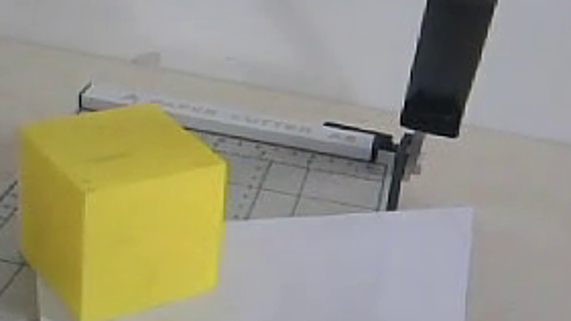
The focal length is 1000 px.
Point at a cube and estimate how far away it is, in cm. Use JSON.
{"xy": [122, 189], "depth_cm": 36.2}
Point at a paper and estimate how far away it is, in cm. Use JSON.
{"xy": [366, 281], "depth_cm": 43.2}
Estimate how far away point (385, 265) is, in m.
0.445
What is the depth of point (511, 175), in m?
0.627
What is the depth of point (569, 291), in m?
0.520
